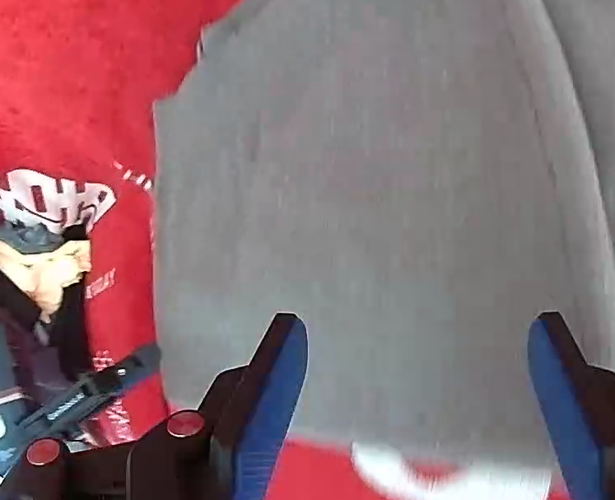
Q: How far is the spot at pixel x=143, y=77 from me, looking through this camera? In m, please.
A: 0.431 m
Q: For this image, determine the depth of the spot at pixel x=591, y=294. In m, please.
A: 0.145 m
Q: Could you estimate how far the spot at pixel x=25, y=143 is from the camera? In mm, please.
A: 614 mm
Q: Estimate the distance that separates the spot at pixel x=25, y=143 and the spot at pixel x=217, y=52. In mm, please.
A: 414 mm
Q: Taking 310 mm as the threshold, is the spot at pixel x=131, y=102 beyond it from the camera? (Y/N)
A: Y
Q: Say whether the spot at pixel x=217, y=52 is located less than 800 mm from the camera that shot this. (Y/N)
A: Y
